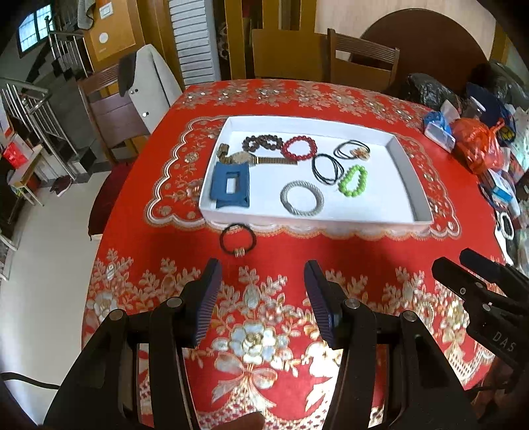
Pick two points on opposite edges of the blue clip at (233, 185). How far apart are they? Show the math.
Physical size ~ 5.0 cm
Edges: (211, 185), (249, 185)
Size in pixels = 249 - 211 = 38 px
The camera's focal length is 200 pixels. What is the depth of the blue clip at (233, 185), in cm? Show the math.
Depth = focal length * physical size / size in pixels = 200 * 5.0 / 38 = 26.3 cm
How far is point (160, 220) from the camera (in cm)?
27.1
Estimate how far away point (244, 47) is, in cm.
76.2
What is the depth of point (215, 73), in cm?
90.3
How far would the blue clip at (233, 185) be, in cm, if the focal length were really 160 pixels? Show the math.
Depth = focal length * physical size / size in pixels = 160 * 5.0 / 38 = 21.1 cm
